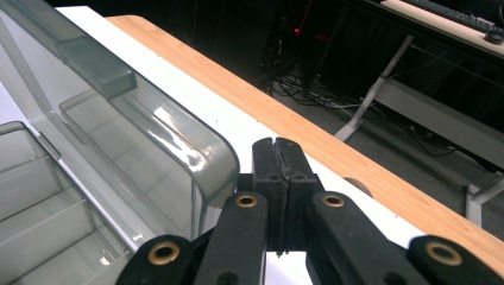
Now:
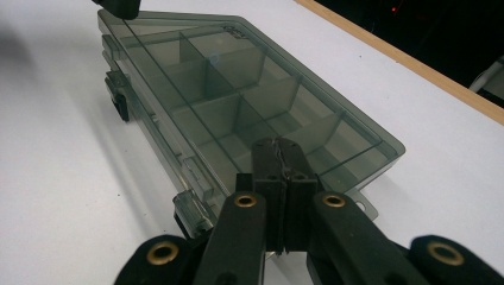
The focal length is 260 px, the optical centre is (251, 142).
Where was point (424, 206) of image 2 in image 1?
out of view
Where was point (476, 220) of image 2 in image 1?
out of view
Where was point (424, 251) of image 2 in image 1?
on the gripper
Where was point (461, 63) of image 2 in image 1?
[357, 77]
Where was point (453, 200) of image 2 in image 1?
out of view
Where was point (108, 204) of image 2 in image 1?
out of view
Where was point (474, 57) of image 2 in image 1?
[366, 71]
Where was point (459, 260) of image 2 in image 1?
on the gripper
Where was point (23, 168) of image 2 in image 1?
out of view
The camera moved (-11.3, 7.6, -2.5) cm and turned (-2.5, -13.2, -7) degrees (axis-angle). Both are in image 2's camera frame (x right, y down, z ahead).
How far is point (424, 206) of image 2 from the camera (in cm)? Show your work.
Same point in image 1: out of view, so can't triangulate
Estimated depth ≈ 20.3 cm
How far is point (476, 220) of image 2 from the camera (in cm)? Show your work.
Same point in image 1: out of view, so can't triangulate
Estimated depth ≈ 20.2 cm
